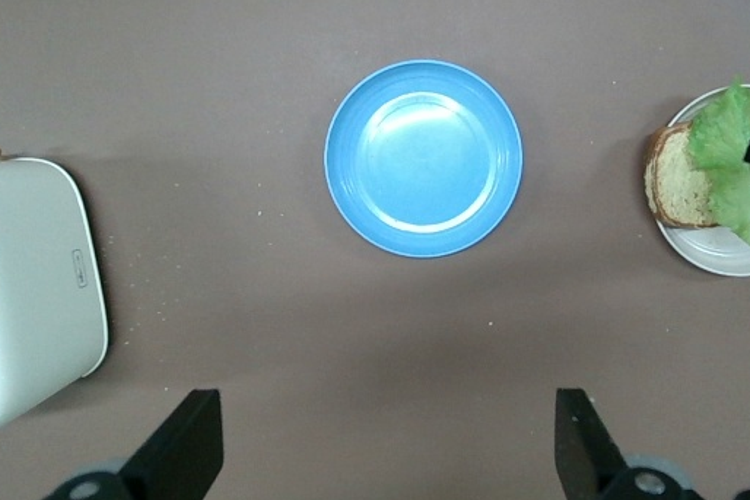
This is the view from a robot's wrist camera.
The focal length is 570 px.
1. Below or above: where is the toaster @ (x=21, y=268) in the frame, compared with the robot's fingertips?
Above
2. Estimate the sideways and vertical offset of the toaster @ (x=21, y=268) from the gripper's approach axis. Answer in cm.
Left 33.0cm, down 3.3cm
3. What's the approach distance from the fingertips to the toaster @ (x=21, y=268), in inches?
11.9in
